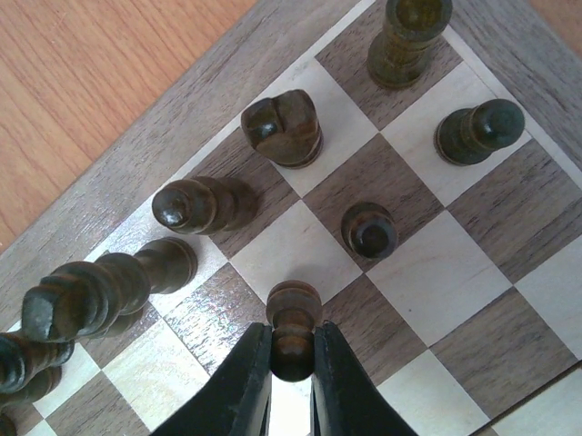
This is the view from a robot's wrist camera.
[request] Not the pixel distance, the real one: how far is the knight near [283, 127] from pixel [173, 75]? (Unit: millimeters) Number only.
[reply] 86
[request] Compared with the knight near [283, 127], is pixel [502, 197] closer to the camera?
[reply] No
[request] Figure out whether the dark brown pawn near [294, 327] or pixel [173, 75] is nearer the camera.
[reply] dark brown pawn near [294, 327]
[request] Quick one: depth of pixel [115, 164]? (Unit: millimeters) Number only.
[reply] 117
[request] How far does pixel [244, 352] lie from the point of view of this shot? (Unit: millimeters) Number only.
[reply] 72
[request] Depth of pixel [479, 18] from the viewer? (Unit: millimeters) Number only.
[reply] 99
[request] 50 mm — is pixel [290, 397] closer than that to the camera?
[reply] No
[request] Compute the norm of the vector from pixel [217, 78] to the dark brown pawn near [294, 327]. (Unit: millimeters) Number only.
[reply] 78
